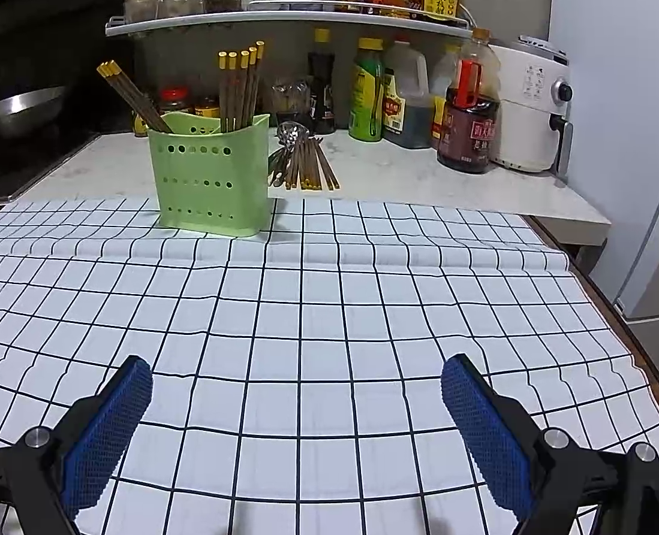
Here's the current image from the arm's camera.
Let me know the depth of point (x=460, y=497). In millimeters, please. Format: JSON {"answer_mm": 198}
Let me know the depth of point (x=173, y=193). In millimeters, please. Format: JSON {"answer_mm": 417}
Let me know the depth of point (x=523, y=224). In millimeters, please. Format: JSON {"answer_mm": 532}
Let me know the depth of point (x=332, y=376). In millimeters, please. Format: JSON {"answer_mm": 278}
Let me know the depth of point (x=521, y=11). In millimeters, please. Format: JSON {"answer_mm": 692}
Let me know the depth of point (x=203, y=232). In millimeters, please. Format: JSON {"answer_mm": 437}
